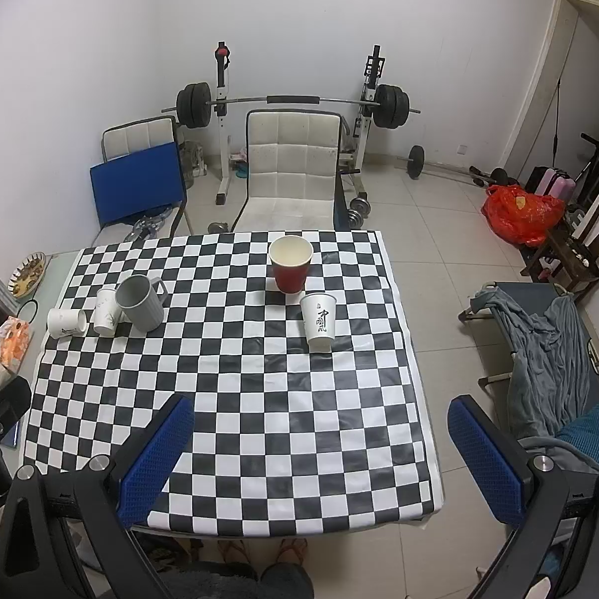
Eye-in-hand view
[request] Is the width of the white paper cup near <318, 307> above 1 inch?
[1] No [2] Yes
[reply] [2]
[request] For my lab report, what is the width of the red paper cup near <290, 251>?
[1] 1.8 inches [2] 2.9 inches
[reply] [2]
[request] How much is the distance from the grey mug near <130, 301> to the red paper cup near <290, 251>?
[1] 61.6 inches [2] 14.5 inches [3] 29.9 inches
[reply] [2]
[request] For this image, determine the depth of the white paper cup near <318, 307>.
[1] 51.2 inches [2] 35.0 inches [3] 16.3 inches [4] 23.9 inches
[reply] [4]
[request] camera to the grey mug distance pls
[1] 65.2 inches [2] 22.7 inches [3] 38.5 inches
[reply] [2]
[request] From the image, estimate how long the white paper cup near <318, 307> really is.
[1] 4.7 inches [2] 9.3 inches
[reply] [1]
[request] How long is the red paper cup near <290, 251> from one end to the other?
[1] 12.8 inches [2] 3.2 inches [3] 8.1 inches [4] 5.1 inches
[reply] [4]
